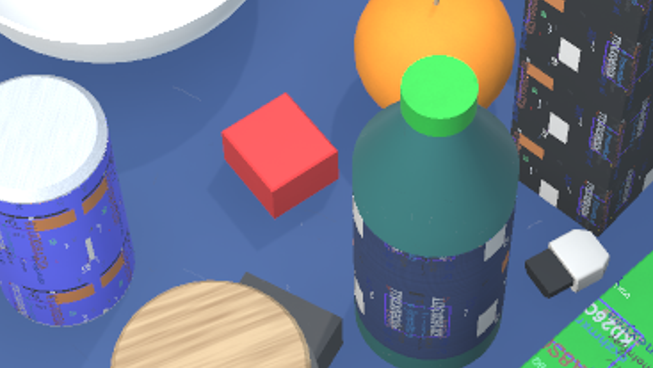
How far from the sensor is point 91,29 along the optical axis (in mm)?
993

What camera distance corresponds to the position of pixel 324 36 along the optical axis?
0.993 metres

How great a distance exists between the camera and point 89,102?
0.828 m

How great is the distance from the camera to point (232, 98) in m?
0.975

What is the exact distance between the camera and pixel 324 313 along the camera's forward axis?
2.891ft

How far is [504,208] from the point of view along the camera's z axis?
2.598 feet

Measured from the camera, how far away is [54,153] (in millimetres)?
815
